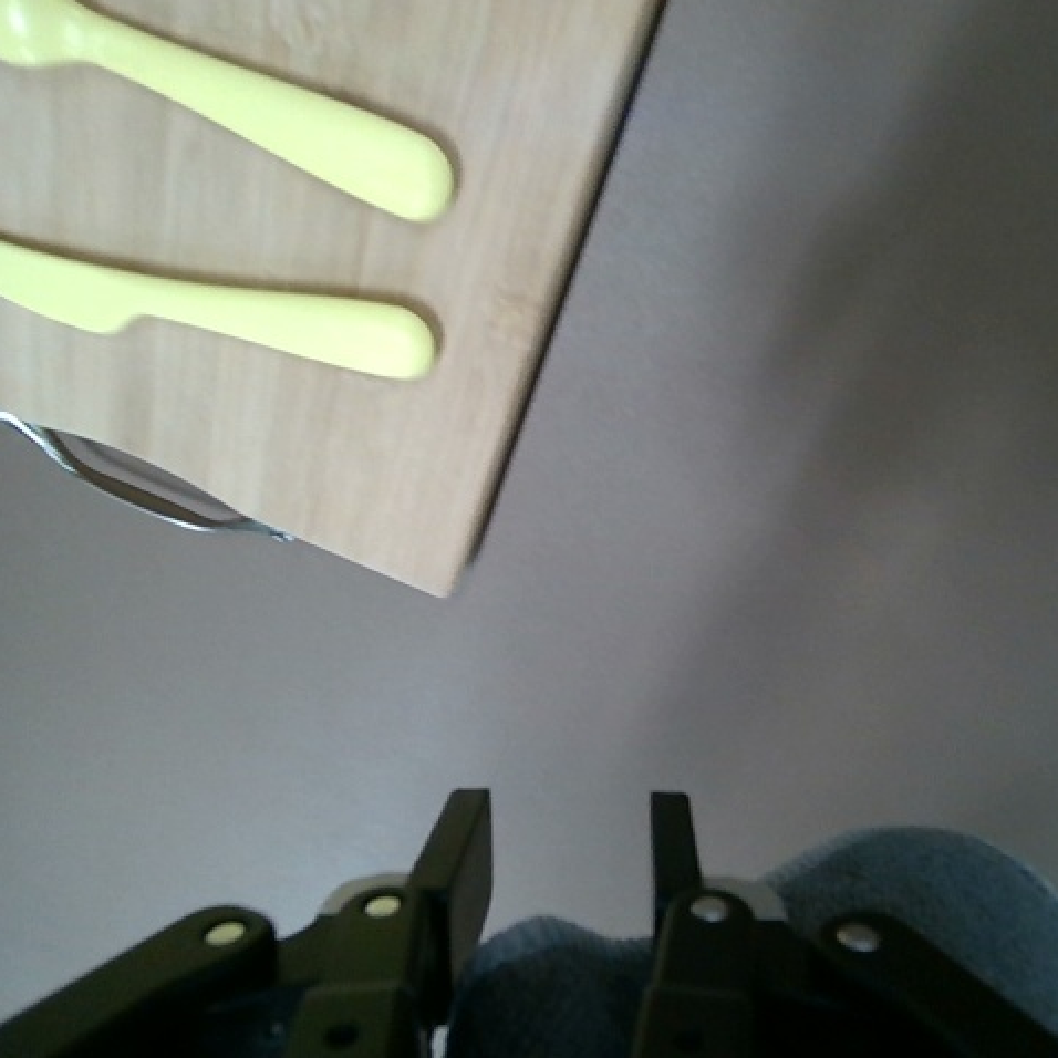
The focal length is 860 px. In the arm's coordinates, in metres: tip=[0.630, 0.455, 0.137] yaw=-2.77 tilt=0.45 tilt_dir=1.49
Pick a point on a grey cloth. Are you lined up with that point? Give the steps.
Grey cloth: pixel (552, 990)
Going straight down, the gripper lands at: (678, 508)
Gap right in the image: about 0.008 m (as if seen from straight overhead; perspective puts the point's pixel left of the landing spot)
Gap up in the image: about 0.021 m (as if seen from straight overhead; perspective puts the point's pixel below the landing spot)
Image right, in the arm's axes = (cos(yaw), sin(yaw)) = (cos(-2.77), sin(-2.77)) = (-0.932, -0.363)
Image up, in the arm's axes = (-sin(yaw), cos(yaw)) = (0.363, -0.932)
Move = gap right * image right + gap up * image up = 0.008 * (-0.932, -0.363) + 0.021 * (0.363, -0.932) = (0.000, -0.022) m
Target = tip + move = (0.630, 0.455) + (0.000, -0.022) = (0.630, 0.433) m
Distance to move = sqrt(0.000^2 + (-0.022)^2) = 0.022 m
Lined up (within 0.02 m)? 0.022 >= 0.02, so no
